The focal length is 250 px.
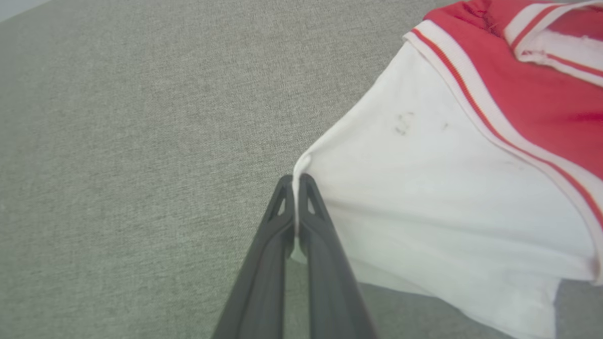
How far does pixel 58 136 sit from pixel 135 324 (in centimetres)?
13.5

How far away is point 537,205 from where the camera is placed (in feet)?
0.339

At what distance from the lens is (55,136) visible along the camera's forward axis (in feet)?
0.526

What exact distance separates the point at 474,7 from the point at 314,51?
3.82 inches

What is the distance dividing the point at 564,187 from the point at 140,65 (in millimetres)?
259

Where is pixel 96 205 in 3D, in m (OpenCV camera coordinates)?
(-0.116, 0.020, 0.137)

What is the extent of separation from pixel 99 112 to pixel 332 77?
0.156 metres

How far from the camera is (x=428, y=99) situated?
0.421ft

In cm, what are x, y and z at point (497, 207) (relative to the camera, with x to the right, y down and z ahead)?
(8.7, 1.7, 10.5)

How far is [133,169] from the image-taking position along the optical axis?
0.143 m

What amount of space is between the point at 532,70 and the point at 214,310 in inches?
7.83

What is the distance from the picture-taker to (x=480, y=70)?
12.5 cm

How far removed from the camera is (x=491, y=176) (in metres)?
0.111

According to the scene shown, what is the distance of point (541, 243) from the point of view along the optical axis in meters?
0.099

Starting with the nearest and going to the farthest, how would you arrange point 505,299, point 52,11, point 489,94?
point 505,299
point 489,94
point 52,11

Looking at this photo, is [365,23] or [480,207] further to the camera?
[365,23]

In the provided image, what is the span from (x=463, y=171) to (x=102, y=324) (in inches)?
7.40

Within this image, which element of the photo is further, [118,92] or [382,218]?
[118,92]

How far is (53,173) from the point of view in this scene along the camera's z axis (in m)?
0.149

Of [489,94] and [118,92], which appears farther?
[118,92]

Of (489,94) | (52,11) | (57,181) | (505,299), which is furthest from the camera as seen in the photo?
(52,11)

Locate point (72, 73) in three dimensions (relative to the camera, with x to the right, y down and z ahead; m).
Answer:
(-0.178, -0.075, 0.183)

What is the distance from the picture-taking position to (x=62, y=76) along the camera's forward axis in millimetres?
183
